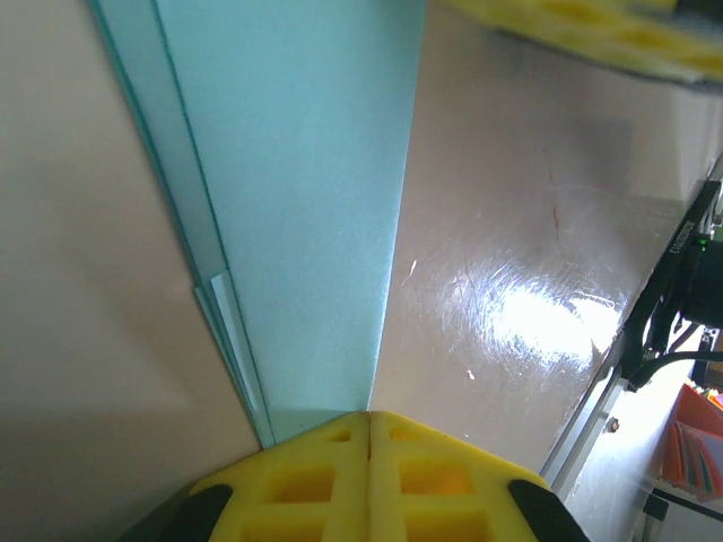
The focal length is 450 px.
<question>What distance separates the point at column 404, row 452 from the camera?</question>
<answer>7.3 cm.</answer>
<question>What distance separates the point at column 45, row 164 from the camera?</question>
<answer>4.5 cm.</answer>
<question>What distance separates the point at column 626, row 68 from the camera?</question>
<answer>8.0 cm.</answer>
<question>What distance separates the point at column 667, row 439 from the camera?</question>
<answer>64.2 cm.</answer>
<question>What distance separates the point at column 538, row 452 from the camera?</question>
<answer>19.7 cm.</answer>
